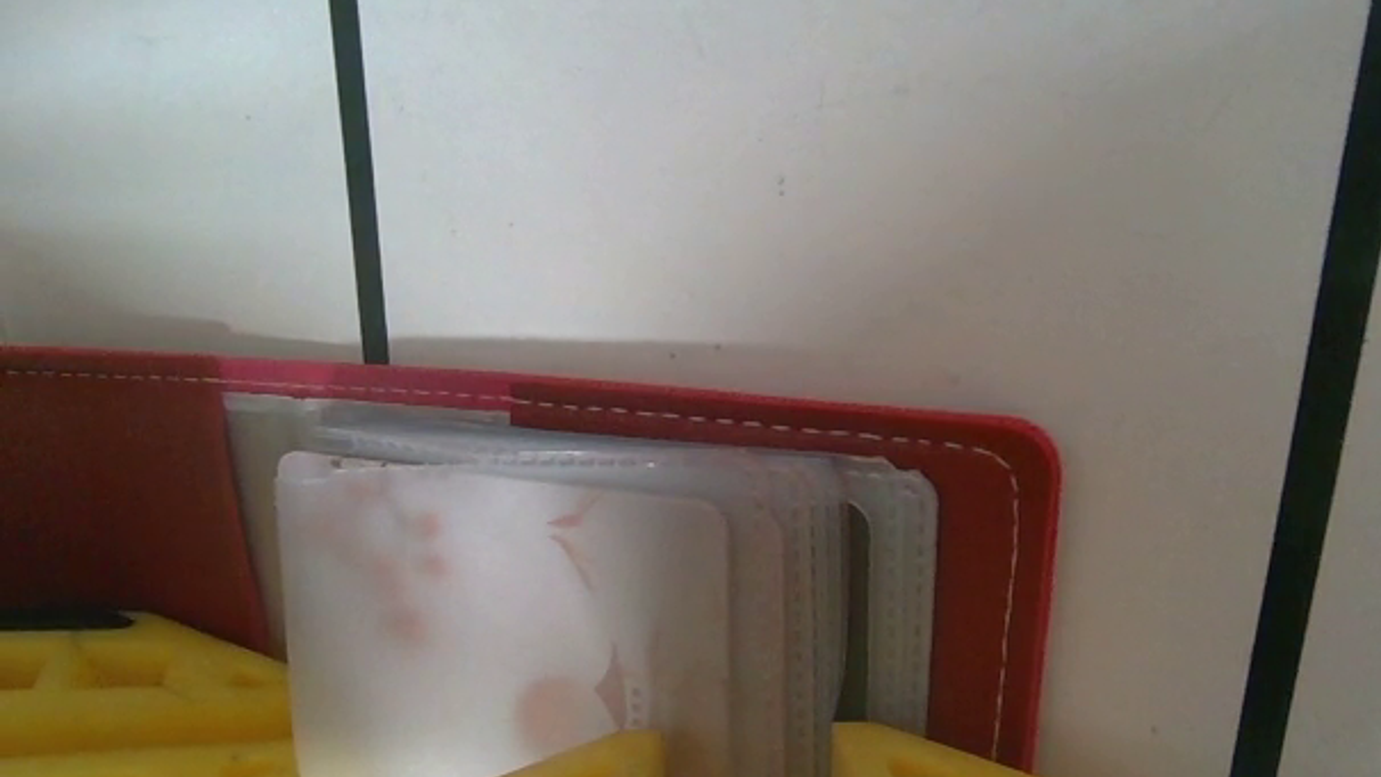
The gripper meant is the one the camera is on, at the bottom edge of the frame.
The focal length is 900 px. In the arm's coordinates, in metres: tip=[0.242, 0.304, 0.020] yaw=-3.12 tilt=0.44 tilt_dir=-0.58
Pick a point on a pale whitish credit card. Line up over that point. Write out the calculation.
Pale whitish credit card: pixel (488, 620)
Where the gripper would land: (748, 774)
Error right in the picture ~ -0.027 m
Error up in the picture ~ 0.016 m
Picture right, in the arm's axes = (cos(yaw), sin(yaw)) = (cos(-3.12), sin(-3.12)) = (-1.000, -0.022)
Picture up, in the arm's axes = (-sin(yaw), cos(yaw)) = (0.022, -1.000)
Move = error right * picture right + error up * picture up = -0.027 * (-1.000, -0.022) + 0.016 * (0.022, -1.000) = (0.027, -0.015) m
Goal = tip + move = (0.242, 0.304) + (0.027, -0.015) = (0.269, 0.289) m
Distance to move = sqrt(0.027**2 + (-0.015)**2) = 0.031 m
Lined up to begin with (within 0.02 m)? 0.031 >= 0.02, so no
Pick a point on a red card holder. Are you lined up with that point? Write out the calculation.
Red card holder: pixel (119, 500)
Where the gripper would land: (748, 774)
Error right in the picture ~ -0.096 m
Error up in the picture ~ 0.020 m
Picture right, in the arm's axes = (cos(yaw), sin(yaw)) = (cos(-3.12), sin(-3.12)) = (-1.000, -0.022)
Picture up, in the arm's axes = (-sin(yaw), cos(yaw)) = (0.022, -1.000)
Move = error right * picture right + error up * picture up = -0.096 * (-1.000, -0.022) + 0.020 * (0.022, -1.000) = (0.096, -0.018) m
Goal = tip + move = (0.242, 0.304) + (0.096, -0.018) = (0.338, 0.286) m
Distance to move = sqrt(0.096**2 + (-0.018)**2) = 0.098 m
Lined up (within 0.02 m)? 0.098 >= 0.02, so no
